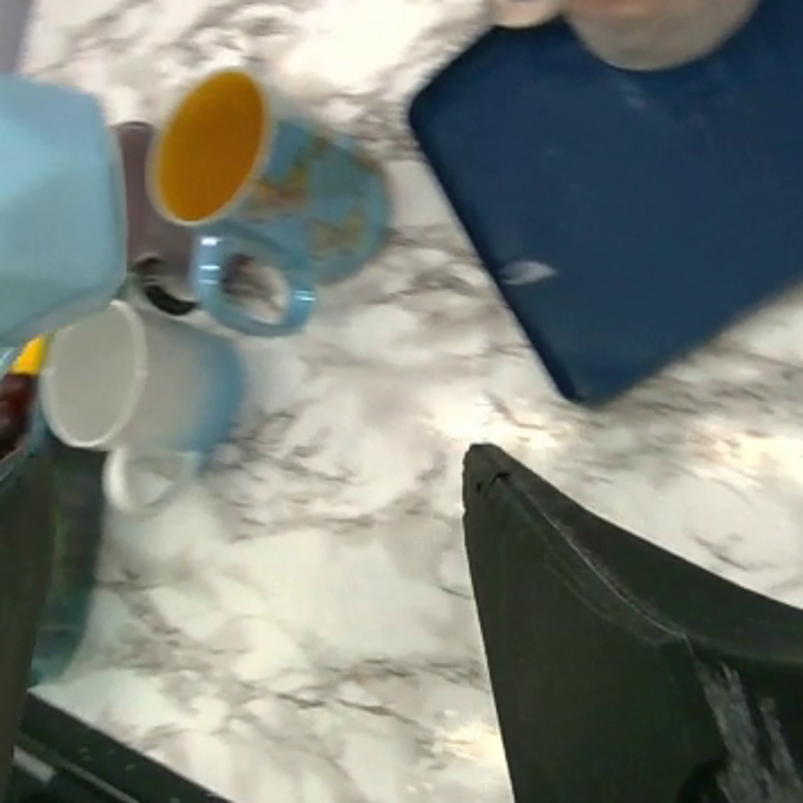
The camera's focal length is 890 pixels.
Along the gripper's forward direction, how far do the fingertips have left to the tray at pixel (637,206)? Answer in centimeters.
24.3 cm.
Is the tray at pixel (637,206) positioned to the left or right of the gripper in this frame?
Right.
